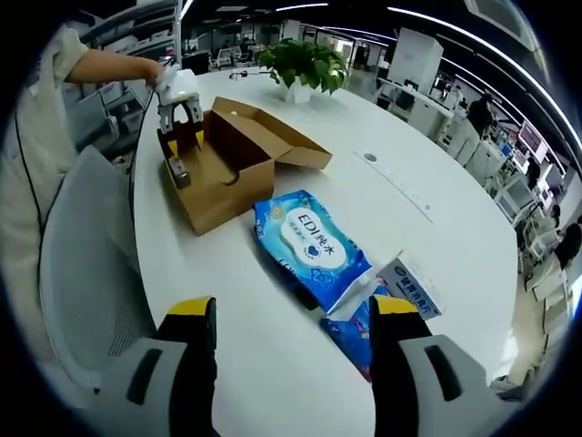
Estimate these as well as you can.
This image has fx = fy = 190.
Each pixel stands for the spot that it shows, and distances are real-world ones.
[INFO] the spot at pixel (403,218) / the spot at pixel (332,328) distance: 28.3 centimetres
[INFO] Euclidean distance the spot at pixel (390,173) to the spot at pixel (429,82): 548.5 centimetres
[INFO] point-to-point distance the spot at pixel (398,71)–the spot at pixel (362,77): 118.1 centimetres
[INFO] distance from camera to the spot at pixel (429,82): 312.9 centimetres
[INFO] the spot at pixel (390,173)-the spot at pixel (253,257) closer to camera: the spot at pixel (253,257)
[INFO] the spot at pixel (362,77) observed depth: 426.8 centimetres
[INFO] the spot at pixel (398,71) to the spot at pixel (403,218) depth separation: 302.9 centimetres
